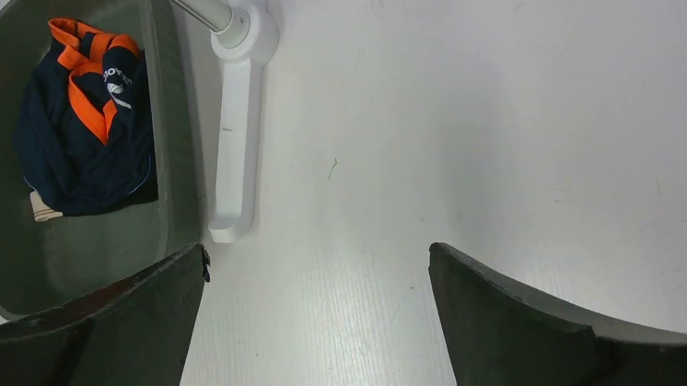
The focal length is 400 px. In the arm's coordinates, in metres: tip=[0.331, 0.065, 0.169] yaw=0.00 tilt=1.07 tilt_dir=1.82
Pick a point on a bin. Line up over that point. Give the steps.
Bin: pixel (52, 259)
Going straight down, the gripper lands at: (403, 255)
Error right in the picture ≈ -0.399 m
Error up in the picture ≈ -0.005 m
Picture right, in the arm's axes = (cos(yaw), sin(yaw)) = (cos(0.00), sin(0.00)) = (1.000, 0.000)
Picture up, in the arm's axes = (-sin(yaw), cos(yaw)) = (0.000, 1.000)
Move = error right * picture right + error up * picture up = -0.399 * (1.000, 0.000) + (-0.005) * (0.000, 1.000) = (-0.399, -0.005) m
New position = tip + move = (0.331, 0.065) + (-0.399, -0.005) = (-0.068, 0.060) m
Length of the move = sqrt((-0.399)^2 + (-0.005)^2) = 0.399 m
Lined up to begin with (within 0.02 m)? 0.399 >= 0.02, so no
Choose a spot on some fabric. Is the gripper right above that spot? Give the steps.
Fabric: pixel (83, 134)
Going straight down, the gripper lands at: (403, 255)
Error right in the picture ≈ -0.296 m
Error up in the picture ≈ 0.115 m
Picture right, in the arm's axes = (cos(yaw), sin(yaw)) = (cos(0.00), sin(0.00)) = (1.000, 0.000)
Picture up, in the arm's axes = (-sin(yaw), cos(yaw)) = (0.000, 1.000)
Move = error right * picture right + error up * picture up = -0.296 * (1.000, 0.000) + 0.115 * (0.000, 1.000) = (-0.296, 0.115) m
New position = tip + move = (0.331, 0.065) + (-0.296, 0.115) = (0.035, 0.180) m
Length of the move = sqrt((-0.296)^2 + 0.115^2) = 0.318 m
Lined up (within 0.02 m)? 0.318 >= 0.02, so no
